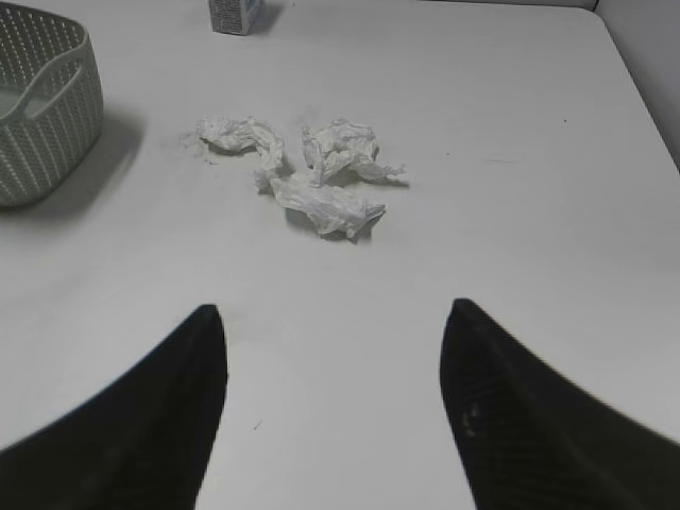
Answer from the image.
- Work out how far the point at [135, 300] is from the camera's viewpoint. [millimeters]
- about 361 mm
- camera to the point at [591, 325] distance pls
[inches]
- about 13.9 in
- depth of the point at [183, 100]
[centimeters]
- about 49.4 cm
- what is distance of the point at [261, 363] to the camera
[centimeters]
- about 33.3 cm
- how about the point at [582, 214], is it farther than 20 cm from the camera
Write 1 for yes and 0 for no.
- 1
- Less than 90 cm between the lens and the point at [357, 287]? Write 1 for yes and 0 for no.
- 1
